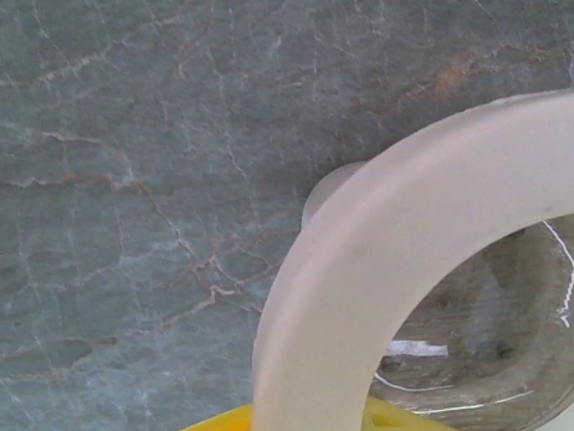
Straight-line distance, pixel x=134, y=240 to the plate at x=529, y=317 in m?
0.198
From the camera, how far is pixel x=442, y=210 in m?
0.061
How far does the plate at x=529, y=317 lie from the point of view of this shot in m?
0.238
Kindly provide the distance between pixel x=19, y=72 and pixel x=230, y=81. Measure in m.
0.089
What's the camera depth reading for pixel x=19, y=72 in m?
0.216
